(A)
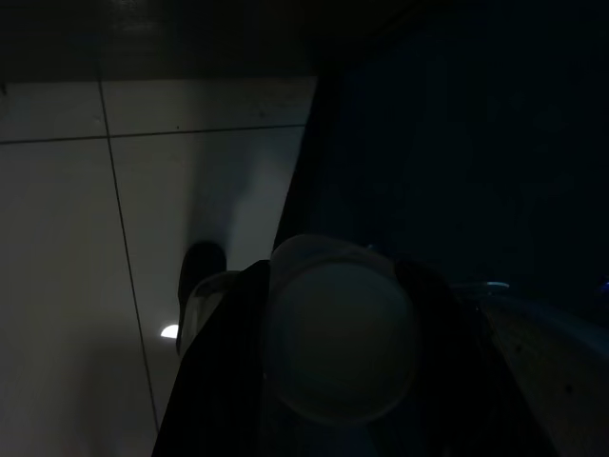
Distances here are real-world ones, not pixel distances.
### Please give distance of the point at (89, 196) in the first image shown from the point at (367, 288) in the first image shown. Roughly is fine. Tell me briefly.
approx 22 inches

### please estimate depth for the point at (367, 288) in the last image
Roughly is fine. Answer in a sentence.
The camera is 4 inches from the point at (367, 288) in the last image.

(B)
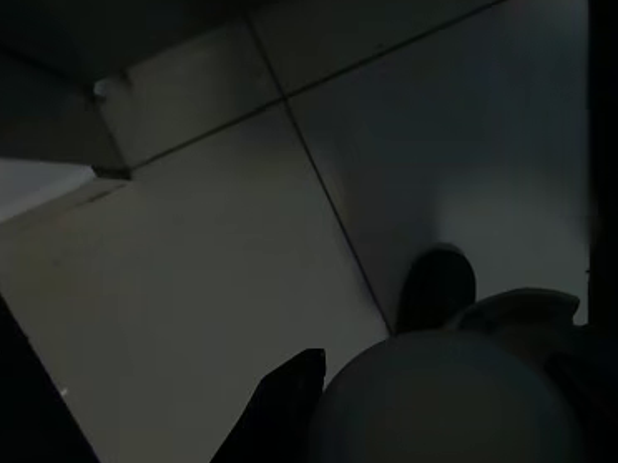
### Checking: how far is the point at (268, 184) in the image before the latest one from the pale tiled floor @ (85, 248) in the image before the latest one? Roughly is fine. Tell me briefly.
Around 12 inches, point to point.

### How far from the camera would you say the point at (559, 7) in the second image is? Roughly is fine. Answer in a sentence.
I'd estimate 24 inches.

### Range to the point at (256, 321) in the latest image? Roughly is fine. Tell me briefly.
Estimated at 26 inches.

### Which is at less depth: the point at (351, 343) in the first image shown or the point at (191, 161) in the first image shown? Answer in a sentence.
The point at (351, 343) in the first image shown is nearer.

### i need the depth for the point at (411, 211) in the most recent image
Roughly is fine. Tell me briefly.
25 inches, roughly.

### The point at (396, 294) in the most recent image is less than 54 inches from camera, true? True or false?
True

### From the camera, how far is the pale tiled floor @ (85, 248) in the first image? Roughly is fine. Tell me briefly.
Estimated at 22 inches.

